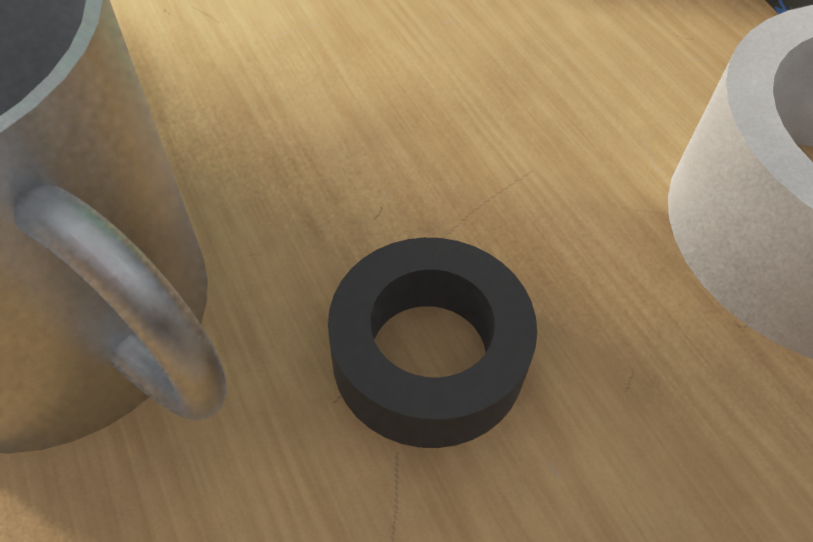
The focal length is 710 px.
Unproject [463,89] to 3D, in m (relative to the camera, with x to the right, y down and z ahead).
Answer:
(0.021, -0.067, 0.260)

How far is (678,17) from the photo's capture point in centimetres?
28.8

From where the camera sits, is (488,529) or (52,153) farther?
(488,529)

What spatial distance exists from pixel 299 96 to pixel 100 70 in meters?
0.130

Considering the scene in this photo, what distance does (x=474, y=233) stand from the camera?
223 millimetres

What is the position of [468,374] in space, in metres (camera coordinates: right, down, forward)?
(0.015, 0.025, 0.174)

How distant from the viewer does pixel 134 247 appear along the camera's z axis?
0.393ft

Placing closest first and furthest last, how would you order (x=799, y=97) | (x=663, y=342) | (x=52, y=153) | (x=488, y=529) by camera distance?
(x=52, y=153), (x=488, y=529), (x=663, y=342), (x=799, y=97)

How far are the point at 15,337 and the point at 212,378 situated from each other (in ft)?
0.143

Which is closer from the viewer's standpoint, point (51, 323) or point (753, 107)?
point (51, 323)

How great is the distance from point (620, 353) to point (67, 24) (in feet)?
0.544

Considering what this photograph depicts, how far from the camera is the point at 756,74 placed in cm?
19.6

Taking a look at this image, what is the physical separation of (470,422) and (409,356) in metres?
0.032

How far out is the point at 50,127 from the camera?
0.394 feet

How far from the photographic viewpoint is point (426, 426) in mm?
171

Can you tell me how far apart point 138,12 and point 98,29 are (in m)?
0.171

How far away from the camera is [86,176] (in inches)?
5.23

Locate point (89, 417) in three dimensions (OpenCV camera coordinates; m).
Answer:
(-0.079, 0.036, 0.176)

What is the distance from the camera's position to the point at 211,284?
20.9cm

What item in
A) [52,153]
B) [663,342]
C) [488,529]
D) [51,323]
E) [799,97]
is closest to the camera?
[52,153]

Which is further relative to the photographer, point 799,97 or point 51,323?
point 799,97

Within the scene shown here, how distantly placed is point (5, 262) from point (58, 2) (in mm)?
71

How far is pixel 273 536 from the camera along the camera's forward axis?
0.169 meters
